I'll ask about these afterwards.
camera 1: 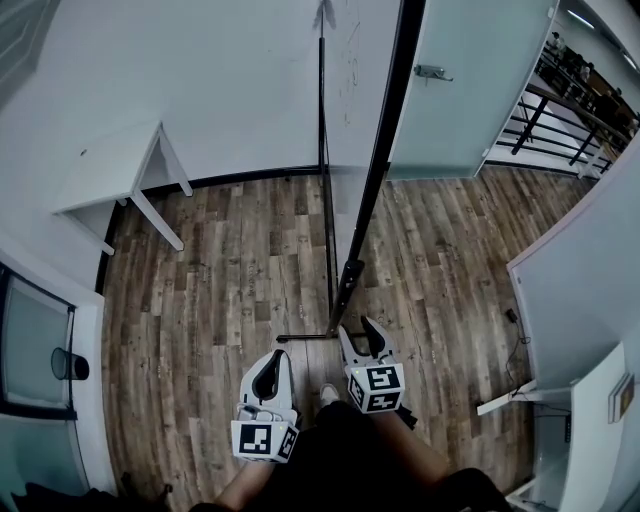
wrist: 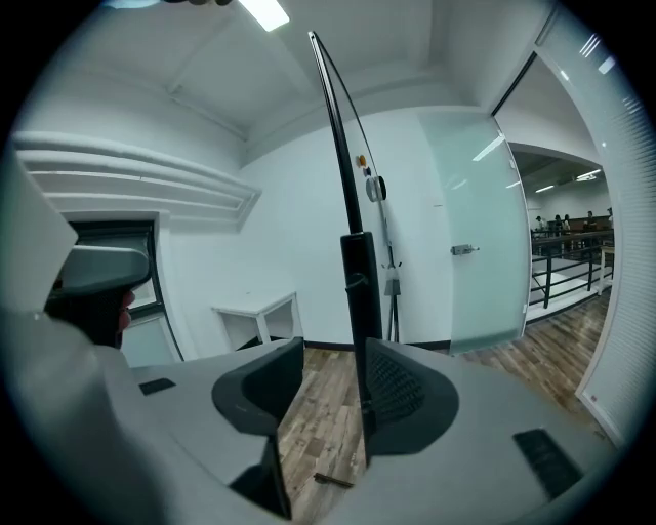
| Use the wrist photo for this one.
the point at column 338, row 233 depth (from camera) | 4.9 feet |
